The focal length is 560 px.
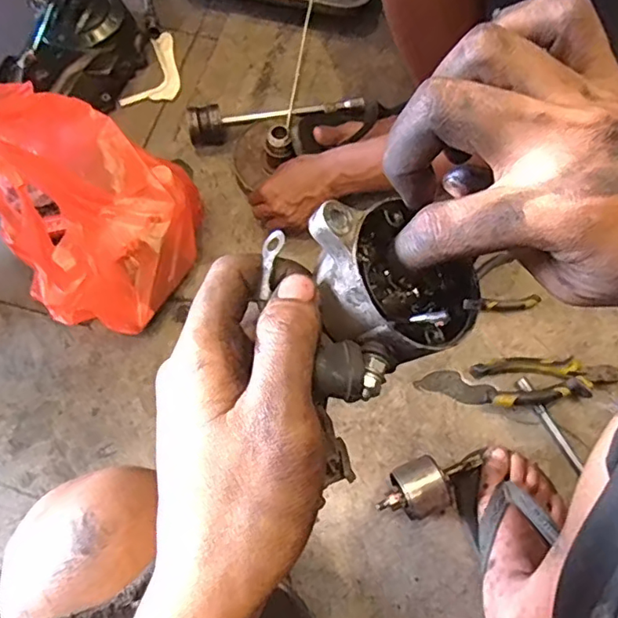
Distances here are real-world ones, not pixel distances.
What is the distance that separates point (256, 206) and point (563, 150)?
603mm

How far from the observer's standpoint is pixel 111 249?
690 mm

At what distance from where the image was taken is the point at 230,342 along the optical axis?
204mm

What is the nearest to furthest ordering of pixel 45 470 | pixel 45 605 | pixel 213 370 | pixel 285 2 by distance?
pixel 213 370 → pixel 45 605 → pixel 45 470 → pixel 285 2

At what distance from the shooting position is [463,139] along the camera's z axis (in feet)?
0.60

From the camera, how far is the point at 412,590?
0.65m

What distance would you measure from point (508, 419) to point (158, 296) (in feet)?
1.54

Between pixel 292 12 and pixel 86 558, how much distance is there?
92.7 centimetres

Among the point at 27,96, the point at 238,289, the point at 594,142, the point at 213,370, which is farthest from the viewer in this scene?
the point at 27,96

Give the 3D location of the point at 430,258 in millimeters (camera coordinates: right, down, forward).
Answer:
(42, -17, 194)

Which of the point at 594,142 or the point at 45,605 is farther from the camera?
the point at 45,605

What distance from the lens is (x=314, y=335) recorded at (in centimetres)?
19.8

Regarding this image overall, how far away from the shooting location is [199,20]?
973mm

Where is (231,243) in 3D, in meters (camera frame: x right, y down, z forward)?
(-0.111, -0.094, 0.809)

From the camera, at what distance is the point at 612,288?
0.617 feet

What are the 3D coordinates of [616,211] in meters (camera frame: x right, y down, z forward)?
(0.092, -0.029, 0.170)

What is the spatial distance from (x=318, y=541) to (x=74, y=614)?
0.45m

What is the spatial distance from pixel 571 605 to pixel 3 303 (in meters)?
0.74

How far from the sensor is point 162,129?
878 millimetres

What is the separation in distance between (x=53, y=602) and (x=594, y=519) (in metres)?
0.32

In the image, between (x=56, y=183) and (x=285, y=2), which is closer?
(x=56, y=183)

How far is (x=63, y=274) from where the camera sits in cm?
59.1

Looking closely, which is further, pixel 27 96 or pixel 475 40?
pixel 27 96
